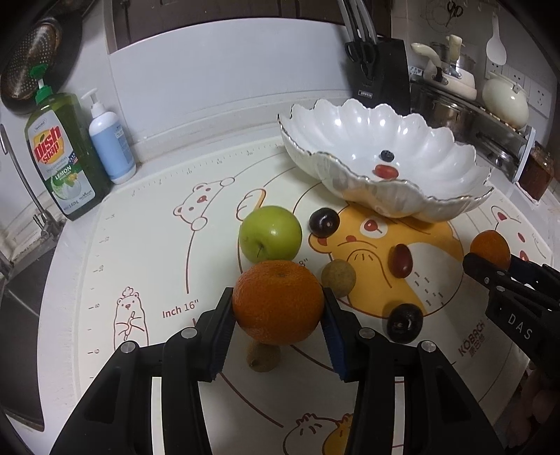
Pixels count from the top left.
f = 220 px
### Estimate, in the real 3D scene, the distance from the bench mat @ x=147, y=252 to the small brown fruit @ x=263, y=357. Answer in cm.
16.3 centimeters

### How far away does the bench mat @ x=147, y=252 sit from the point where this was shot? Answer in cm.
19.7 centimeters

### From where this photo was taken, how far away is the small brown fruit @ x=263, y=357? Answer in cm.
11.2 centimeters

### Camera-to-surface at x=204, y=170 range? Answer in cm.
29.6 centimeters

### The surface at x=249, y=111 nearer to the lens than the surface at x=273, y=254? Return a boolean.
False

